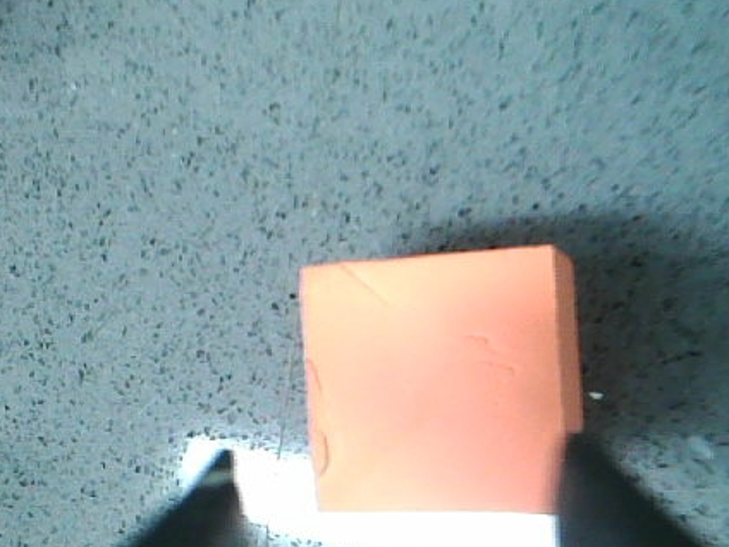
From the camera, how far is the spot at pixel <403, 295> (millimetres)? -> The camera is 197 millimetres from the spot at pixel <403, 295>.
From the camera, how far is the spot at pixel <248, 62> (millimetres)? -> Looks like 281 millimetres.
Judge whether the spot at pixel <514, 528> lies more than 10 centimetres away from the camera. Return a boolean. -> True
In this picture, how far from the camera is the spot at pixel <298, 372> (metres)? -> The depth is 0.269 metres.
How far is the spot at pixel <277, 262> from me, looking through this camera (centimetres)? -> 27.3 centimetres from the camera.
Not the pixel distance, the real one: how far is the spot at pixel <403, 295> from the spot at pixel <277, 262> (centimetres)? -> It comes to 8.5 centimetres.
